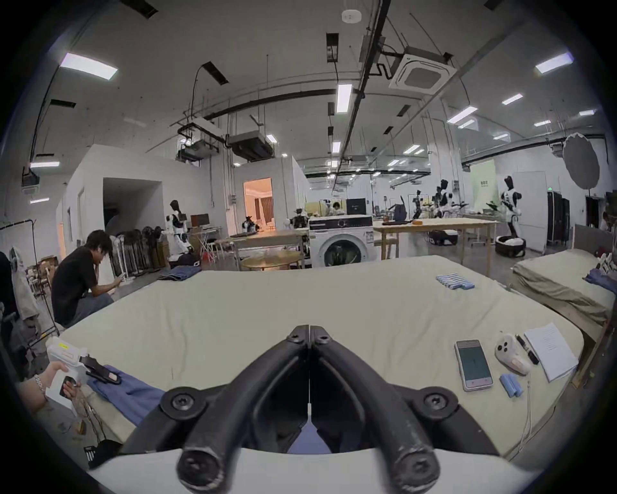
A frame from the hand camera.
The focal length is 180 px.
[request] Which sits in front relative to the camera, the spot at (286, 226) or the spot at (238, 246)?
[reply] The spot at (238, 246).
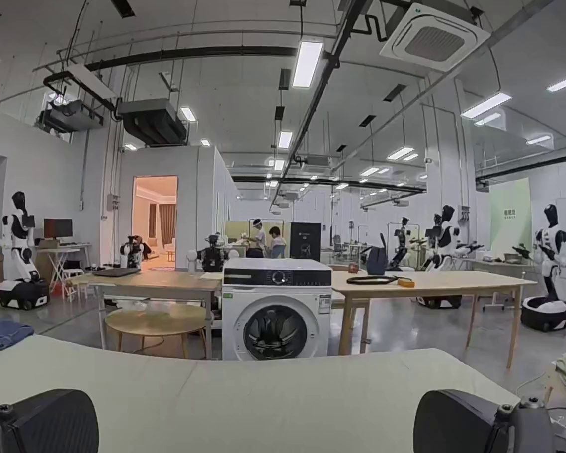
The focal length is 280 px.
[request] Which sits in front relative to the camera, the spot at (269, 146) or the spot at (151, 202)?
[reply] The spot at (151, 202).
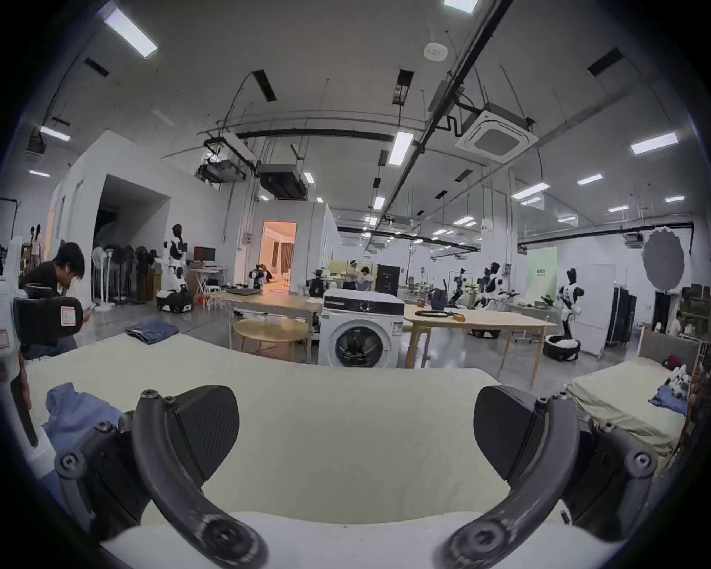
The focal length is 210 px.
[request] Which sits in front relative to the camera, the spot at (377, 260) or the spot at (518, 354)?
[reply] The spot at (518, 354).
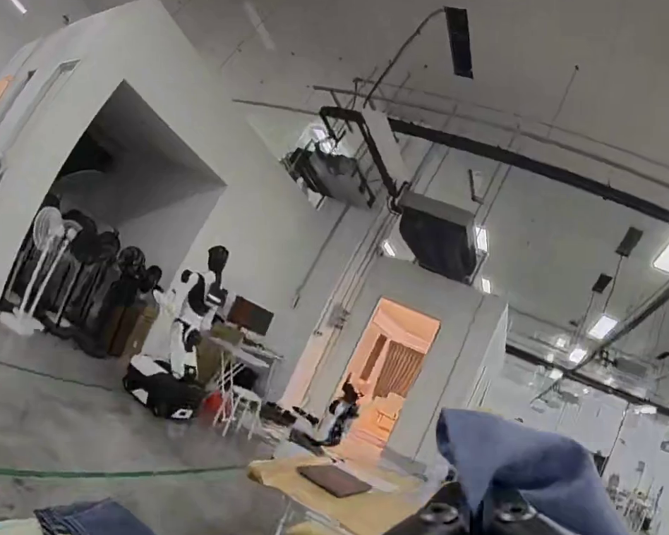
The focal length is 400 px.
[request] Which sits in front relative to the camera, the spot at (240, 169) or the spot at (606, 51)?
[reply] The spot at (606, 51).
